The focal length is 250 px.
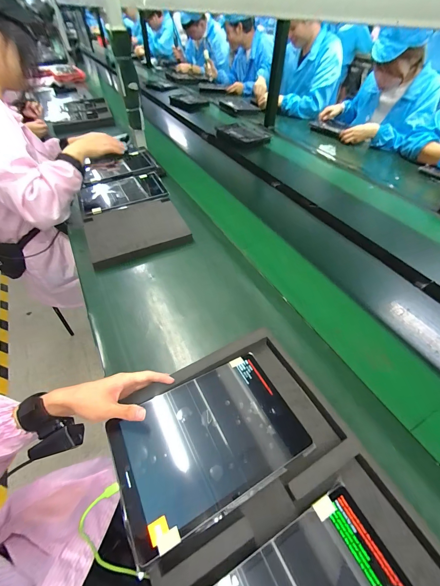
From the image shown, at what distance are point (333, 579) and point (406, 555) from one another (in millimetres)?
1225

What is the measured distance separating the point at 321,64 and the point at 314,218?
1131mm

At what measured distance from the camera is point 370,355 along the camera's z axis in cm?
46.6

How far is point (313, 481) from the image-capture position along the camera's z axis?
31.5 cm

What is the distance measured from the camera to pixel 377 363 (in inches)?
17.95

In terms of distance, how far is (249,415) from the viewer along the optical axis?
376 millimetres

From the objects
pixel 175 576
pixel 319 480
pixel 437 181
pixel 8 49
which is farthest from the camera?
pixel 437 181

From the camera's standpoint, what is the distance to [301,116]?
1.520 metres

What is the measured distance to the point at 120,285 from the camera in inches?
23.15

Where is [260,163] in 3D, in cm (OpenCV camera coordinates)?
(19.3, -61.6, 121.8)

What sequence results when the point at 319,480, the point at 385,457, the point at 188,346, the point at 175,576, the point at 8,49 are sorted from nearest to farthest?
the point at 175,576 → the point at 319,480 → the point at 385,457 → the point at 188,346 → the point at 8,49

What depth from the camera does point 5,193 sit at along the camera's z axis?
0.624 meters

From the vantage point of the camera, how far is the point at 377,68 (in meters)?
1.081

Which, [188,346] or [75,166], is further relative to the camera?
[75,166]

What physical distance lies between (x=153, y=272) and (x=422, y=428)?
59.1 cm

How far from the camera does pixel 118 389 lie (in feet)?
1.155

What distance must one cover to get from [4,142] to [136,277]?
48.9 cm

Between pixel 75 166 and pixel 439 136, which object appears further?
pixel 439 136

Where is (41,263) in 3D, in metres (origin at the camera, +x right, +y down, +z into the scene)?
(-0.605, -0.099, 0.850)

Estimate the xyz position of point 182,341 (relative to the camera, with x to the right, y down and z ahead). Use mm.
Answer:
(-74, 97, 493)

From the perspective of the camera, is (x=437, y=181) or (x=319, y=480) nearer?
(x=319, y=480)

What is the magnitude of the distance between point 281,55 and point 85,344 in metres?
1.620

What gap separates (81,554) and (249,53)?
254.0cm
